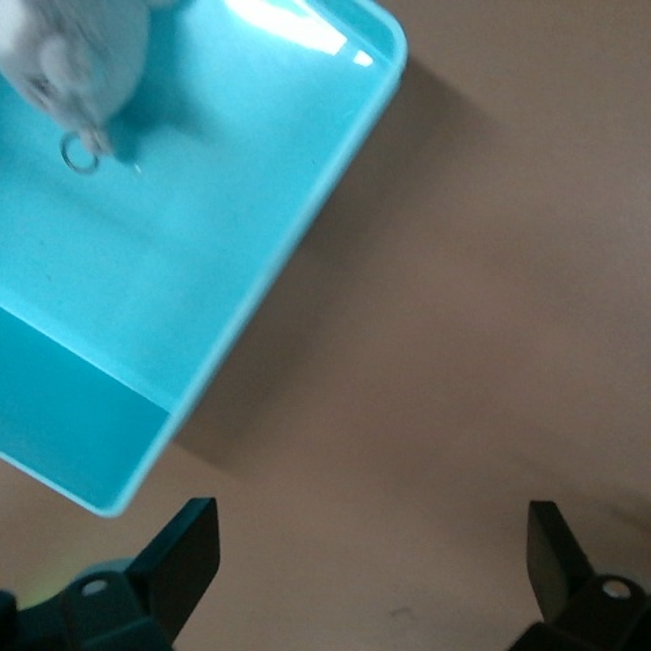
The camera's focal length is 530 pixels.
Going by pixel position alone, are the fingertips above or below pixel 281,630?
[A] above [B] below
A
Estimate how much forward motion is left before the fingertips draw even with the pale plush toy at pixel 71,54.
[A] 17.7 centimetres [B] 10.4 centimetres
B
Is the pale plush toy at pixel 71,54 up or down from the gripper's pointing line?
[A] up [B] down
A
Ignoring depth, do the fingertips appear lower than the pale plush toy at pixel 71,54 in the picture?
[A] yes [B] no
A
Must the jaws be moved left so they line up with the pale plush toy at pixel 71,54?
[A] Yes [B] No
A
